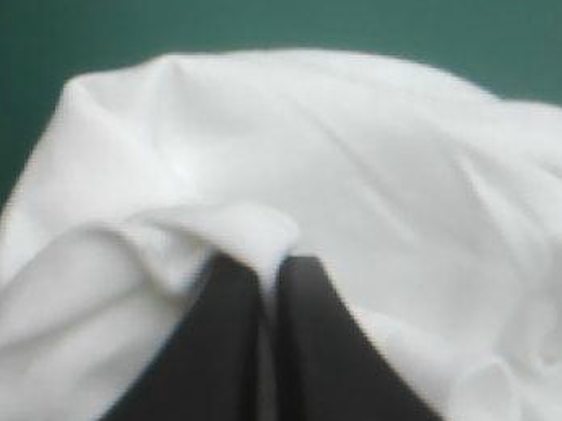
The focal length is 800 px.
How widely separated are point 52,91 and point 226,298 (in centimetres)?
8.2

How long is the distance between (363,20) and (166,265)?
80mm

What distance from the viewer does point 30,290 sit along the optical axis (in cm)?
12.0

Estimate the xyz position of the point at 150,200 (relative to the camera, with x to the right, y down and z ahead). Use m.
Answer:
(-0.021, -0.002, 0.127)

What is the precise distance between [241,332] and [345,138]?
0.050 m

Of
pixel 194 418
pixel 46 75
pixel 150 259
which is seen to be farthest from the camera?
pixel 46 75

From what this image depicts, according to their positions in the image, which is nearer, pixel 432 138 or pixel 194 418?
pixel 194 418

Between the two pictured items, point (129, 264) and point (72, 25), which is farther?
point (72, 25)

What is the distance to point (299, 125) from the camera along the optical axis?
135mm

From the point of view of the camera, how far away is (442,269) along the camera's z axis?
0.133 meters

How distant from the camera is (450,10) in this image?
17.3 cm

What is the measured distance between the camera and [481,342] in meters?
0.132

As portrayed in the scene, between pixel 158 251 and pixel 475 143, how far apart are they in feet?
0.182

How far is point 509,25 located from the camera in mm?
172

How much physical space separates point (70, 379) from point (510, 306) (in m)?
0.068

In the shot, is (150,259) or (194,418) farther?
(150,259)

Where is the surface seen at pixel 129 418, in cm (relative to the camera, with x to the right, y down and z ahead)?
(-1.4, 1.9, 7.8)

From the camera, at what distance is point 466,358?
0.426ft

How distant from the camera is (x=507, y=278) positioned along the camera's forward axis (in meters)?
0.132

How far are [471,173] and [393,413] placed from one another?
0.063 m

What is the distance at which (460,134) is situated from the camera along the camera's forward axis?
0.135m

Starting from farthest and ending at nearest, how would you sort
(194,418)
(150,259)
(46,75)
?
(46,75)
(150,259)
(194,418)

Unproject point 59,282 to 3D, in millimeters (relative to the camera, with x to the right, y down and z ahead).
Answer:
(-32, 10, 120)
